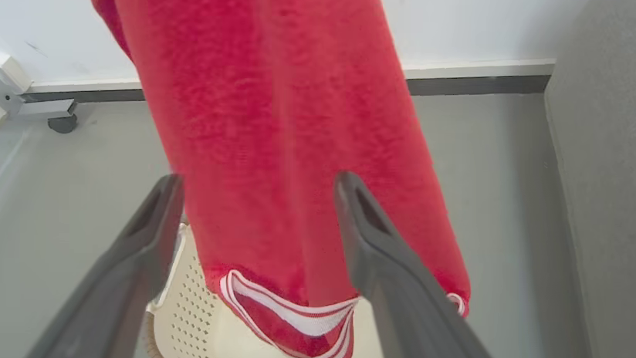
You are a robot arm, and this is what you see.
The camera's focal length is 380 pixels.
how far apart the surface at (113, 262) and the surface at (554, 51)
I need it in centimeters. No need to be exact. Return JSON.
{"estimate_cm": 72}
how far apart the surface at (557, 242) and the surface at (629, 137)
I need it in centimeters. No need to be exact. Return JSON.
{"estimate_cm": 24}
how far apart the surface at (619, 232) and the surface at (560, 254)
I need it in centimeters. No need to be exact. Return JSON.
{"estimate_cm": 21}
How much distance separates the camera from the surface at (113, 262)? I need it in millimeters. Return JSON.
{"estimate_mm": 78}
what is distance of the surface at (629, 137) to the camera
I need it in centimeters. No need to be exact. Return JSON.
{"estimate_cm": 34}
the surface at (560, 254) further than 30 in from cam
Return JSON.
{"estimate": false}
